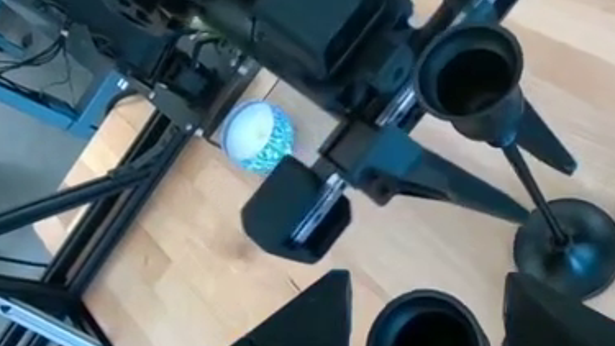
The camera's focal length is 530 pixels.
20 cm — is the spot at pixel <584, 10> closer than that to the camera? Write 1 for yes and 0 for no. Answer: 0
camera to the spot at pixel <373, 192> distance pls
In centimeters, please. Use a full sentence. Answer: The z-distance from the camera to the spot at pixel <373, 192> is 24.7 cm.
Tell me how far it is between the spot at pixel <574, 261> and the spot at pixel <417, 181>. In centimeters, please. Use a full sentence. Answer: Going straight from the spot at pixel <574, 261> to the spot at pixel <417, 181> covers 15.0 cm.
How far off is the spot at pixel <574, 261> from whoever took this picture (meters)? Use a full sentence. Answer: The distance between the lens and the spot at pixel <574, 261> is 0.312 m.
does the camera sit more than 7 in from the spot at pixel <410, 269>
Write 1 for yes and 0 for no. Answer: 1
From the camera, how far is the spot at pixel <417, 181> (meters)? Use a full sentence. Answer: The distance between the lens and the spot at pixel <417, 181> is 0.235 m.
